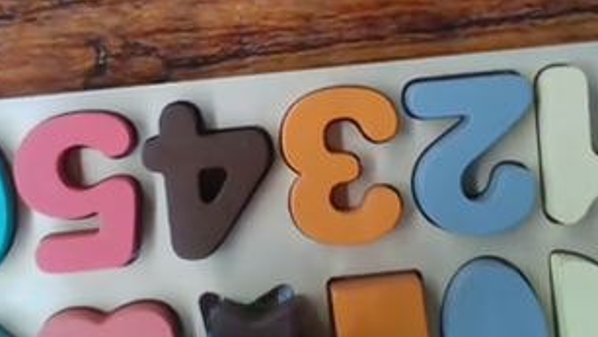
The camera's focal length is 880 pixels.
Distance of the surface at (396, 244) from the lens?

25.6 cm

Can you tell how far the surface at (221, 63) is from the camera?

26.4 cm

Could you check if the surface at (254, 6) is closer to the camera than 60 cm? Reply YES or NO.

YES

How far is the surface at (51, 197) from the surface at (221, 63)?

6.3 cm

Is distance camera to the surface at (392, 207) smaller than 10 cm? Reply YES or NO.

NO

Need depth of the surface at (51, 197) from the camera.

24.8 cm

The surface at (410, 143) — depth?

25.4 cm

